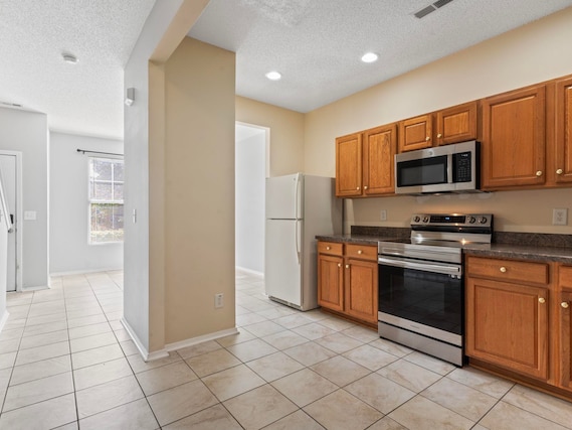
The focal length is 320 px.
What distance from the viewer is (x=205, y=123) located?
2851 millimetres

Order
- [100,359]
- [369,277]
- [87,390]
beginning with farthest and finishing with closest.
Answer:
[369,277] → [100,359] → [87,390]

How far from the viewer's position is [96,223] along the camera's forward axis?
248 inches

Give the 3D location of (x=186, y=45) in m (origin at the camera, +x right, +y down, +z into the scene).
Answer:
(-0.84, -1.44, 2.76)

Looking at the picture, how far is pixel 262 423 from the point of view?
174 cm

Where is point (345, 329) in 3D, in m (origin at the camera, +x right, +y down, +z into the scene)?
(0.59, 1.13, 3.14)

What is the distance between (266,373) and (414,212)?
2157 millimetres

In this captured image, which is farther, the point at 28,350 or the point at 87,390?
the point at 28,350

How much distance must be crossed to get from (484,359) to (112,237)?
645 cm

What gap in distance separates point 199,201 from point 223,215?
256mm

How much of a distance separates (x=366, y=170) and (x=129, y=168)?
243 centimetres

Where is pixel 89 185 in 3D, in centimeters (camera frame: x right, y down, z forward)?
(-370, -55, 621)

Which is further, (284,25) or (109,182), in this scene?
(109,182)

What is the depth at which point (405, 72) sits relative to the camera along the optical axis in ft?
11.3

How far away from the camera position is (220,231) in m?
2.95

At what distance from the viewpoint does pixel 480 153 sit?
102 inches

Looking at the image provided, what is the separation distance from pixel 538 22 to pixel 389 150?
59.2 inches

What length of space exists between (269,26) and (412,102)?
1712mm

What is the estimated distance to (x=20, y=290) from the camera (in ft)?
15.7

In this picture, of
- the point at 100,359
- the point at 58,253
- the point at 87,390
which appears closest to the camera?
the point at 87,390

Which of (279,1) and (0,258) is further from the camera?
(0,258)

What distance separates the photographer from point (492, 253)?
7.04 feet

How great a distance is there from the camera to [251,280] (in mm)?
5463
